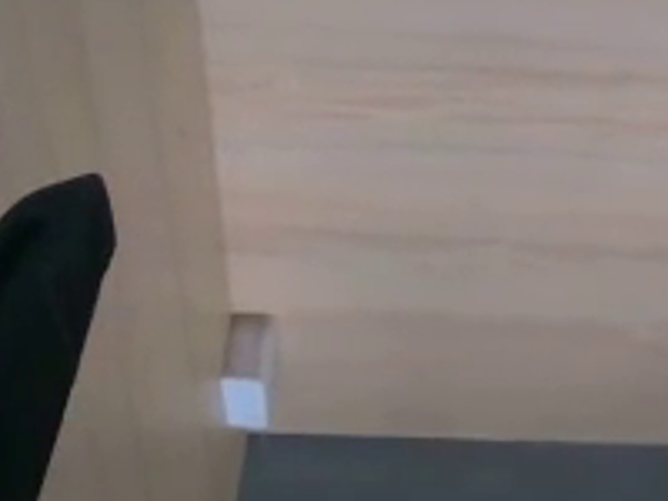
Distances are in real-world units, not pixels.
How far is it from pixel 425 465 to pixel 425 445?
0.025 meters

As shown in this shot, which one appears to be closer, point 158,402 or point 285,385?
point 158,402

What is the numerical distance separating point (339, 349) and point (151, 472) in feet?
1.263

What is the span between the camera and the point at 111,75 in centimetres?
61.6

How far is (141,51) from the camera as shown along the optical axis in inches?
26.83

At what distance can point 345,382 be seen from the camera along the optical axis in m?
1.178

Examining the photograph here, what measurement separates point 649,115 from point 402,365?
0.387 m

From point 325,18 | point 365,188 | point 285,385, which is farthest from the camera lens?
point 285,385

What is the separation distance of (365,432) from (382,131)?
0.420 metres

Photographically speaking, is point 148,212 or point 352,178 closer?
point 148,212

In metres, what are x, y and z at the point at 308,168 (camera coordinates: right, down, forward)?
(-0.021, -0.069, 0.974)

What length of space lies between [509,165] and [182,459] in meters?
0.366

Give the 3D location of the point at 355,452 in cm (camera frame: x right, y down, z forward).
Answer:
(2.5, 22.5, 123.9)

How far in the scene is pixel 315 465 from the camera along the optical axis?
1.234m

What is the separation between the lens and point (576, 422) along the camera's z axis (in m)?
1.212

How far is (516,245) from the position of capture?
1.028 meters

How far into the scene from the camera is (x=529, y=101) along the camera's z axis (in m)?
0.910

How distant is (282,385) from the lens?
1.186 metres

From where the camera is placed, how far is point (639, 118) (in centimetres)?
91.7

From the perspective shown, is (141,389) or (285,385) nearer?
(141,389)

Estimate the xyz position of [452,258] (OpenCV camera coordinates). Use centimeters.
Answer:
(11.1, 1.0, 104.3)

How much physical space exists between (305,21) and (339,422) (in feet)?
1.673

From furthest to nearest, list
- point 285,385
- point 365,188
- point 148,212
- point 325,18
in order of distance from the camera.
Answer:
1. point 285,385
2. point 365,188
3. point 325,18
4. point 148,212
